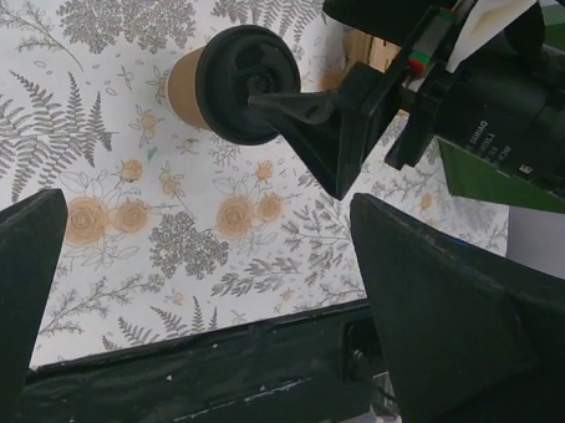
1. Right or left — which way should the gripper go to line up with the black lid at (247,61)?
right
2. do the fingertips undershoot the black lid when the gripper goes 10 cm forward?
yes
